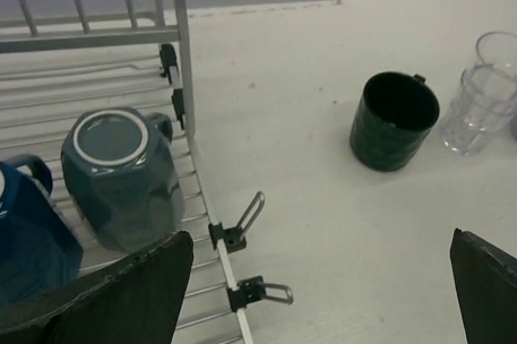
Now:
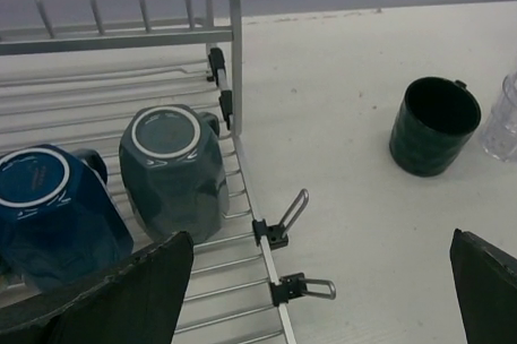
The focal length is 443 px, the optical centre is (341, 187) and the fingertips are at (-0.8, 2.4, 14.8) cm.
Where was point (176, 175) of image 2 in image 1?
[124, 182]
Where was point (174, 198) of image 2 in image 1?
[124, 205]
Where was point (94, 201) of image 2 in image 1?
[34, 213]
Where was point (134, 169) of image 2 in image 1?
[77, 176]
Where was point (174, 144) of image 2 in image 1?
[120, 150]
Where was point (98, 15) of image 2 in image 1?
[26, 15]
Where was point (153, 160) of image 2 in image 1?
[97, 167]
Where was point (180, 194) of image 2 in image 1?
[130, 200]
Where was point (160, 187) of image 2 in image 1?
[107, 194]
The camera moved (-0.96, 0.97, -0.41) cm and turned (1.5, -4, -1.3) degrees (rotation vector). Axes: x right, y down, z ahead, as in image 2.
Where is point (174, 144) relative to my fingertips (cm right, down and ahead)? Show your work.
Match in image 1: (120, 150)
Lens distortion: small
Corrected for the turn = (120, 150) rotated by (-1.5, 4, 1.3) degrees = (158, 158)
Disparity in x = 158 - 174 = -16 px
Pixels from centre = 158 - 341 = -183 px
Depth = (focal length · move right - pixels from centre · move ahead) / disparity = (443 · (-0.96) - (-183) · (-0.41)) / (-16) = (-425.28 - 75.03) / (-16) = -500.31 / (-16) = 31.3 cm
Right of the camera ≈ -11.9 cm
Down from the camera ≈ -3.1 cm
Offset = (right, down, depth) - fingertips = (-11.9, -3.1, 31.3) - (-0.8, 2.4, 14.8) = (-11.1, -5.5, 16.5) cm
Is that point where the fingertips would close? no
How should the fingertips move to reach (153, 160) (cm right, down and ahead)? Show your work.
Match in image 1: (97, 167)
Lens distortion: small
Corrected for the turn = (97, 167) rotated by (-1.5, 4, 1.3) degrees = (136, 174)
Disparity in x = 136 - 153 = -17 px
Pixels from centre = 136 - 341 = -205 px
Depth = (focal length · move right - pixels from centre · move ahead) / disparity = (443 · (-0.96) - (-205) · (-0.41)) / (-17) = (-425.28 - 84.05) / (-17) = -509.33 / (-17) = 30.0 cm
Right of the camera = (x - centre x) · depth / focal length = (153 - 341) · 30.0 / 443 = -12.7 cm
Down from the camera = (y - centre y) · depth / focal length = (160 - 187) · 30.0 / 443 = -1.8 cm
Offset = (right, down, depth) - fingertips = (-12.7, -1.8, 30.0) - (-0.8, 2.4, 14.8) = (-11.9, -4.2, 15.2) cm
Is that point where the fingertips would close? no
